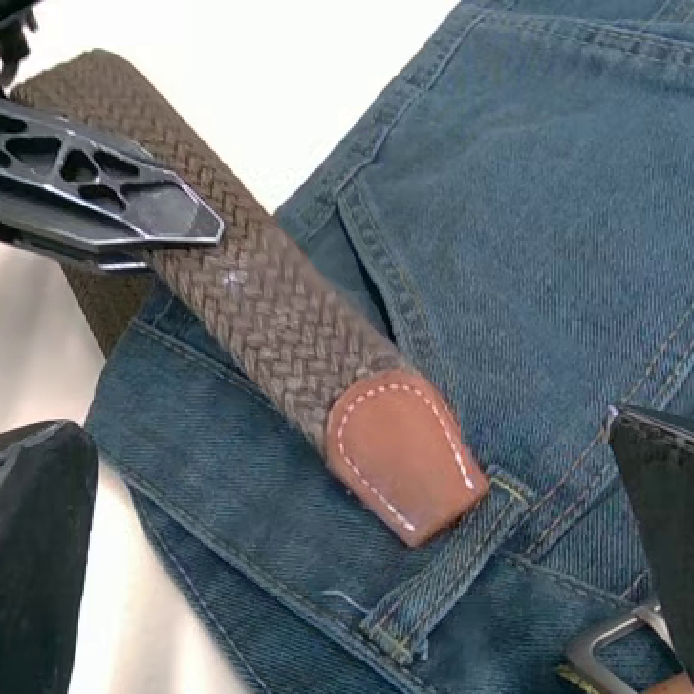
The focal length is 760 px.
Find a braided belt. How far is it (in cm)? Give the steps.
Pixel: (253, 289)
Edge pixels: (209, 329), (299, 249)
Apparent size = √((299 − 209)² + (329 − 249)²) = 120 px
Physical size ≈ 3.1 cm
Depth = focal length × physical size / apparent size = 760 × 3.1 / 120 = 19.6 cm
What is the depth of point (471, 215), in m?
0.26
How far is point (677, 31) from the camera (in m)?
0.29
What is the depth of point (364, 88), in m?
0.34
